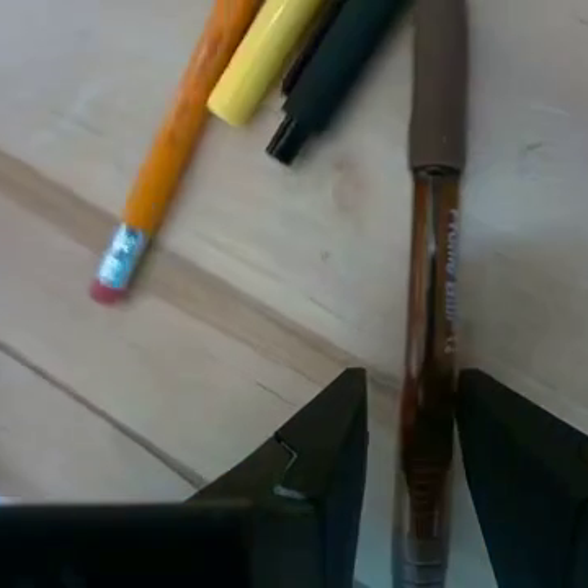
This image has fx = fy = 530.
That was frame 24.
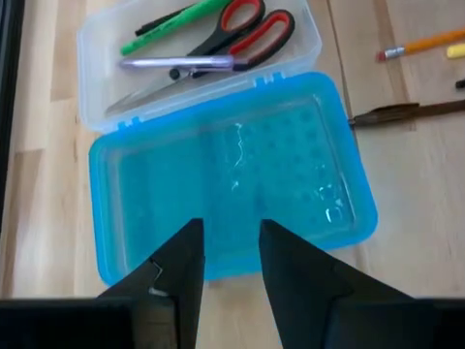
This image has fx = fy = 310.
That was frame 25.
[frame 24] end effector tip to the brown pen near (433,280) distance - 23 millimeters
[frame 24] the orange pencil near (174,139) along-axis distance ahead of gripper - 26 millimeters
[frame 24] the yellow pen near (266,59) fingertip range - 76 millimeters
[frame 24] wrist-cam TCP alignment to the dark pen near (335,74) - left 16 millimeters and up 62 millimeters
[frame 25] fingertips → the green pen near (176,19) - 279 millimeters
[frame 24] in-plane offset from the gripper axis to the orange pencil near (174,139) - left 53 millimeters and up 49 millimeters
